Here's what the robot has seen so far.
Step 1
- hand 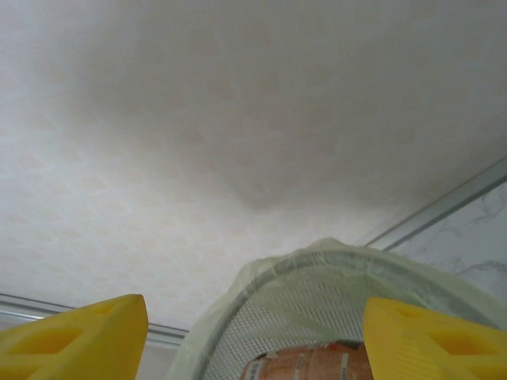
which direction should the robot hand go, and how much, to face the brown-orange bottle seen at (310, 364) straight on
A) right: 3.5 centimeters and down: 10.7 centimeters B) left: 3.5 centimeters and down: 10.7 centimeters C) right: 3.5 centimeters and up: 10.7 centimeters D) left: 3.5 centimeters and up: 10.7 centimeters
A
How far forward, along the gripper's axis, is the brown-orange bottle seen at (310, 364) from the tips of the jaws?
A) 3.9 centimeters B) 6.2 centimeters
B
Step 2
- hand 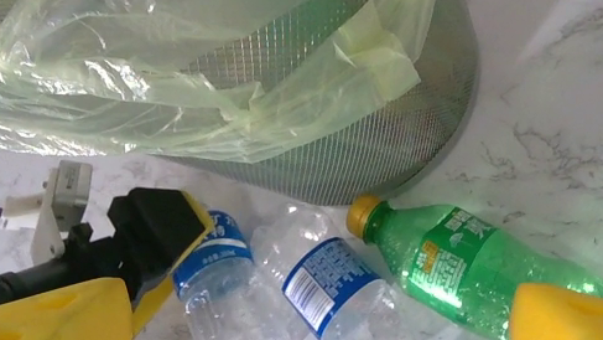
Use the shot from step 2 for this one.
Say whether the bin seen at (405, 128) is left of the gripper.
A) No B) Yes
A
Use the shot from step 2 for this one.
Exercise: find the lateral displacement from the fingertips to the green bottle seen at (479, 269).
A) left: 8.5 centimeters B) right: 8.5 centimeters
B
